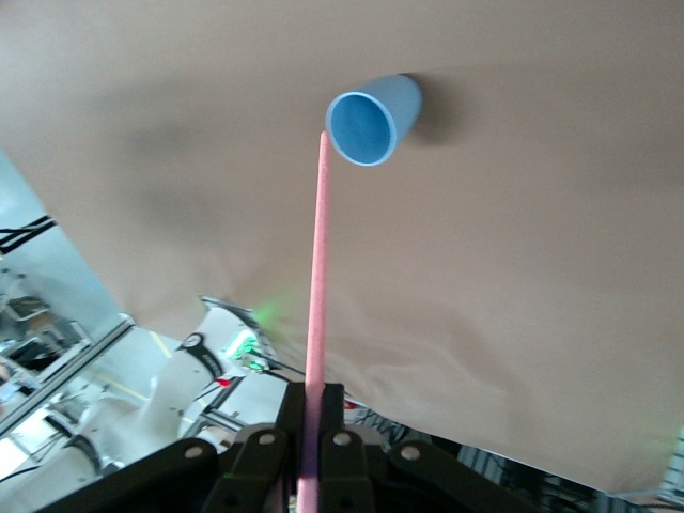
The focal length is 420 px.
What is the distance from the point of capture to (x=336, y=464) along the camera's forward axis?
106mm

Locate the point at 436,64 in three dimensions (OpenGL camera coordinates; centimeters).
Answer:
(10.1, 21.3, -45.2)

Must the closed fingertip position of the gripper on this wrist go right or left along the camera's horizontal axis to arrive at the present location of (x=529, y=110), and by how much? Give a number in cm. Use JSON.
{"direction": "right", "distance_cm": 20.6}

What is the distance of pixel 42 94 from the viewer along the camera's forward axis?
0.901m

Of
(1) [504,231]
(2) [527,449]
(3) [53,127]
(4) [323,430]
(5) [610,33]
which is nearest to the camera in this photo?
(4) [323,430]

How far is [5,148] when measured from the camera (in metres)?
1.176

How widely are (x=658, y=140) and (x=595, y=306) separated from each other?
22.8 cm

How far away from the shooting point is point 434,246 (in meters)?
0.609

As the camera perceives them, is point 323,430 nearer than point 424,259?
Yes

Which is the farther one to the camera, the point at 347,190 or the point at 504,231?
the point at 347,190

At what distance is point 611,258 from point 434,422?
0.574m

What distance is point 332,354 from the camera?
950 millimetres

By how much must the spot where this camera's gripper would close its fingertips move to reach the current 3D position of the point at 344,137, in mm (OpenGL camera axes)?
(11, 194, -294)

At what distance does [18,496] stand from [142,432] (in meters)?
0.209

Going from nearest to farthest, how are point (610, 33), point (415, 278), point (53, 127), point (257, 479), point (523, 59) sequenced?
point (257, 479)
point (610, 33)
point (523, 59)
point (415, 278)
point (53, 127)

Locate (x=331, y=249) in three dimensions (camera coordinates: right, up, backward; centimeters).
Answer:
(-2.3, 1.5, -73.0)

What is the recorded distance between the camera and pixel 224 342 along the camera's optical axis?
103.1 cm

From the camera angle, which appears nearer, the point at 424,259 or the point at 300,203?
the point at 424,259

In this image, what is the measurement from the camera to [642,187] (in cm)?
42.3

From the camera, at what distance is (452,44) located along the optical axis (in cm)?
43.1

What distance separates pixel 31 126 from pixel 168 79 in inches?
23.36

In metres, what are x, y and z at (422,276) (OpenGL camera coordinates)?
(0.124, -0.029, -0.658)

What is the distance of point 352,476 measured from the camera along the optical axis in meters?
0.099

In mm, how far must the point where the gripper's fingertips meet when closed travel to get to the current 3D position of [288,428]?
39

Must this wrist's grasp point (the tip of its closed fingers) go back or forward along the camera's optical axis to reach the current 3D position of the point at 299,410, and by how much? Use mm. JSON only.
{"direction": "back", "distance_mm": 28}

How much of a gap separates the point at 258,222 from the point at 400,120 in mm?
434

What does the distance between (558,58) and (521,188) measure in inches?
5.74
